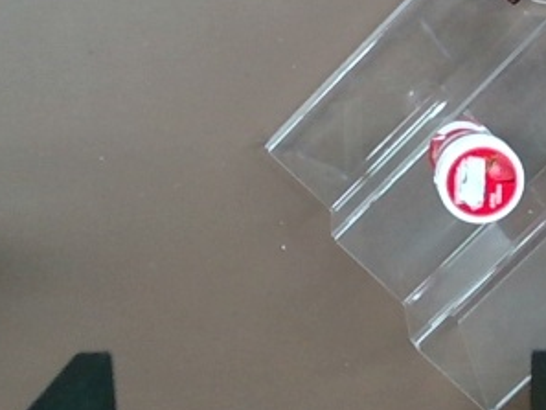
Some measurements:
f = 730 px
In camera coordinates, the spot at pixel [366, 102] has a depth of 59.5 cm.
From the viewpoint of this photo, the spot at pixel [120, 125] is 62.7 cm away.
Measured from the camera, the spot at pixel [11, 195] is 65.4 cm away.
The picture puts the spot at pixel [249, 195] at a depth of 63.0 cm.
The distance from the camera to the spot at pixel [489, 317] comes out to 54.1 cm.
